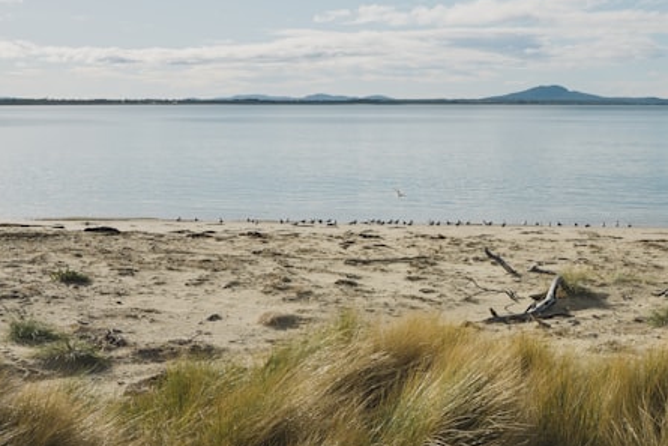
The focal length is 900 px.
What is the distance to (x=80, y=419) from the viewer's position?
455cm

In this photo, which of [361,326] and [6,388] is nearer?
[6,388]

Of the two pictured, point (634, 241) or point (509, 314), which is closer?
point (509, 314)

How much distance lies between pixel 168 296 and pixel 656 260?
23.4ft

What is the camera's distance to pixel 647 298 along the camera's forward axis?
9651 mm

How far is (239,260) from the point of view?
12.6 m

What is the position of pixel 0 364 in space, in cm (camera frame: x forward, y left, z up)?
(680, 230, -100)

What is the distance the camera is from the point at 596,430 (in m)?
4.44

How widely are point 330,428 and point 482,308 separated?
5.27m

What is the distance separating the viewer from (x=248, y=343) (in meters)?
7.87

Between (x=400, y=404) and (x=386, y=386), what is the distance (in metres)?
0.43

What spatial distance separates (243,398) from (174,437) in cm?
38

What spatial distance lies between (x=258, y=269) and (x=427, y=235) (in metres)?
5.67

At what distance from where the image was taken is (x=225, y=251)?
13721 mm

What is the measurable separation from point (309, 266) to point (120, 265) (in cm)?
234

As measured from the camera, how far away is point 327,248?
14371 millimetres

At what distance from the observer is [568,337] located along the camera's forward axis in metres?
7.84

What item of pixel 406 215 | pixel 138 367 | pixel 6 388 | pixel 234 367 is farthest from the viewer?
pixel 406 215

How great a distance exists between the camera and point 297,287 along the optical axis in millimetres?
10408

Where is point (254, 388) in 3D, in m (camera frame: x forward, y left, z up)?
(4.92, 0.41, -0.88)

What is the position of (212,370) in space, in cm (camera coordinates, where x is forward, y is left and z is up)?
(578, 73, -92)

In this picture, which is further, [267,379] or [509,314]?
[509,314]

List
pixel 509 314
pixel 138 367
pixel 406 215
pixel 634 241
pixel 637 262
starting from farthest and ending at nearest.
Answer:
pixel 406 215 → pixel 634 241 → pixel 637 262 → pixel 509 314 → pixel 138 367
